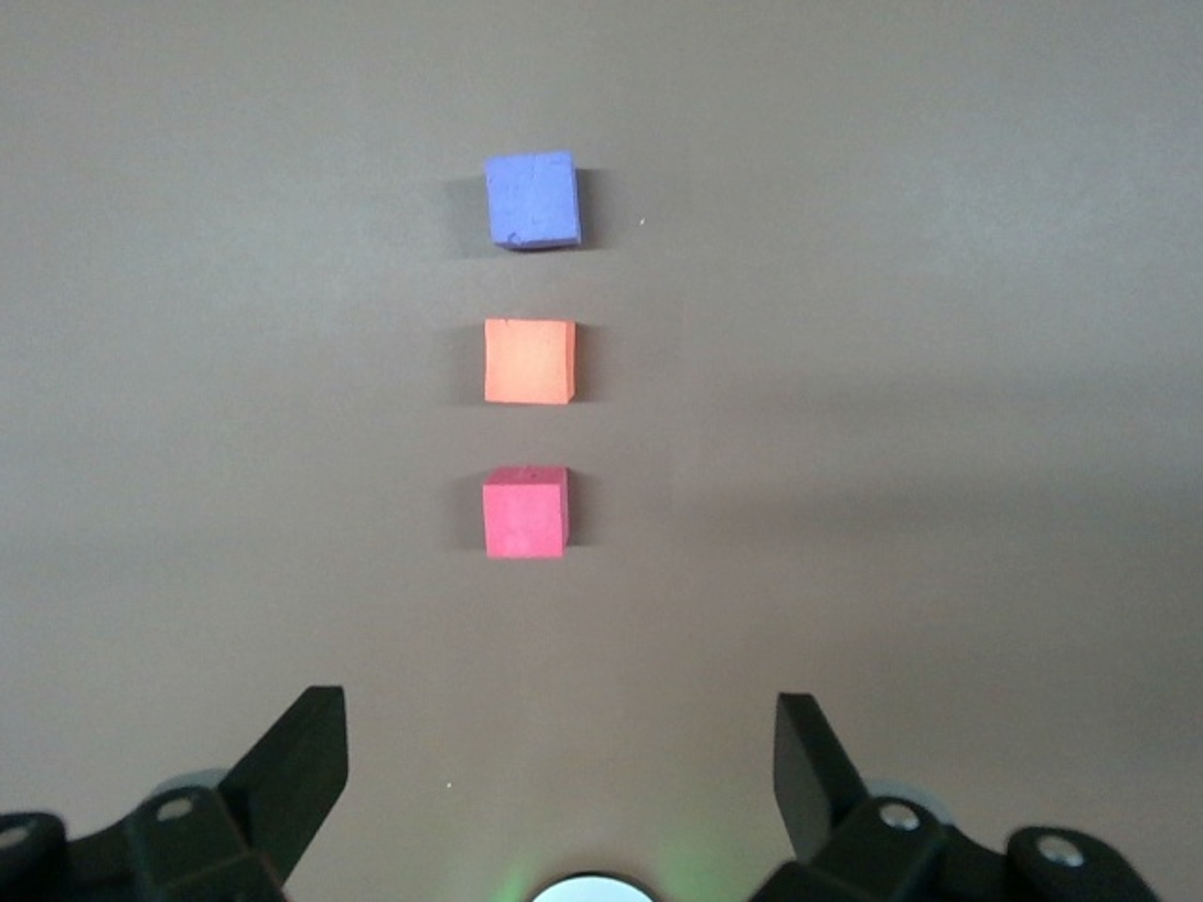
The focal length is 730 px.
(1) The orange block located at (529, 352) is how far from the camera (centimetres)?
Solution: Maybe 53.6 centimetres.
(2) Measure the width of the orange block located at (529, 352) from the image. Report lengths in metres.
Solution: 0.065 metres or so.
